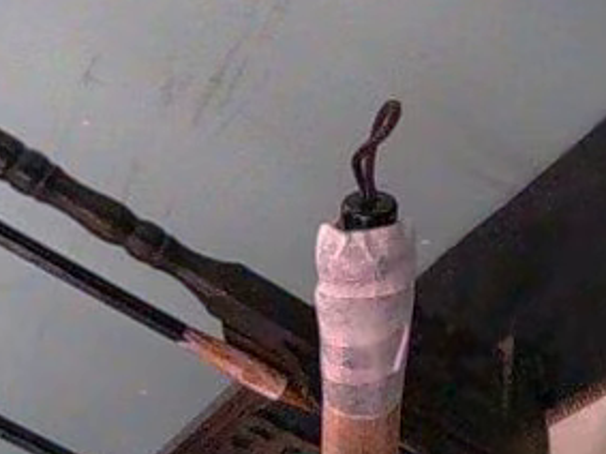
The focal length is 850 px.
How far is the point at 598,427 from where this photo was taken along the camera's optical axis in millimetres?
287

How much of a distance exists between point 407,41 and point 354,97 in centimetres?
4.4

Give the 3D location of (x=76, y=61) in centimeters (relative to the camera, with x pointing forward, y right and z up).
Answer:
(45.0, -12.1, 8.9)

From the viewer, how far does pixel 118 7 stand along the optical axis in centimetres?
42.0

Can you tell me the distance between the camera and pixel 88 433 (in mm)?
750

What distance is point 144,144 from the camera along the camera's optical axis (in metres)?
0.48

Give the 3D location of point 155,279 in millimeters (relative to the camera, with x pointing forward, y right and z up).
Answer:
(571, -99, -35)

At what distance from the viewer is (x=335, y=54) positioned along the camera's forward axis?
16.21 inches

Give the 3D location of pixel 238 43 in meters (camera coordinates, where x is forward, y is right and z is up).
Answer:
(0.419, -0.032, 0.091)

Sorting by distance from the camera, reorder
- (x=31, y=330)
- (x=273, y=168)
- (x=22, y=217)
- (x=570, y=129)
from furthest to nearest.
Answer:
(x=31, y=330) → (x=22, y=217) → (x=273, y=168) → (x=570, y=129)

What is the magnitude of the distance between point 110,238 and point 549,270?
20.1 cm

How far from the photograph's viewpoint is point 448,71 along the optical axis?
0.40 m

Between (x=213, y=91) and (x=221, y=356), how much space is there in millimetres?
205

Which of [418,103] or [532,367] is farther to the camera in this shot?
[418,103]

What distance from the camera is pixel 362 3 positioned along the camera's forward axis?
0.39 meters

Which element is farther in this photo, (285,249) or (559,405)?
(285,249)

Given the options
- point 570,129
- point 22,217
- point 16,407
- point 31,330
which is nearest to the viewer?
point 570,129

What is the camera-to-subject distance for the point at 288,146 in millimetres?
461

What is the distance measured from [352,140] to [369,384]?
1.058 feet

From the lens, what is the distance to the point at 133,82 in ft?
1.49

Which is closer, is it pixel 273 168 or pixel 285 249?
pixel 273 168

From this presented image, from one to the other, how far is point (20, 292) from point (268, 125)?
0.27 meters

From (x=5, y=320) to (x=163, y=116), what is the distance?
271 millimetres
